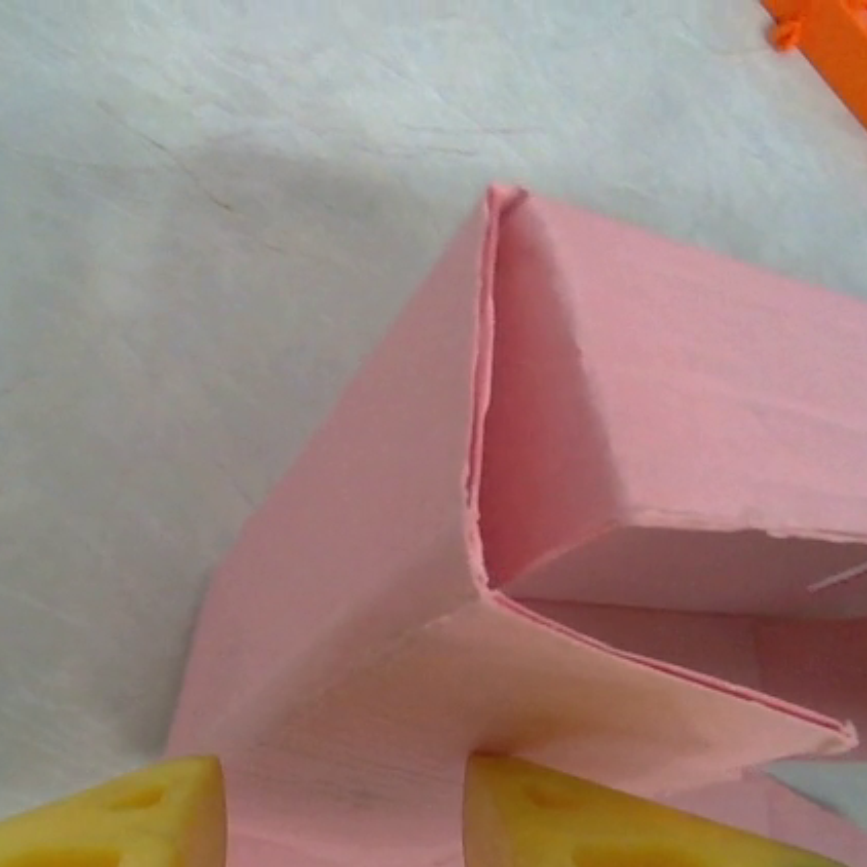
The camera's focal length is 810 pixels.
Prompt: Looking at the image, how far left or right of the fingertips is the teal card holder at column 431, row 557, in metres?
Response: not found

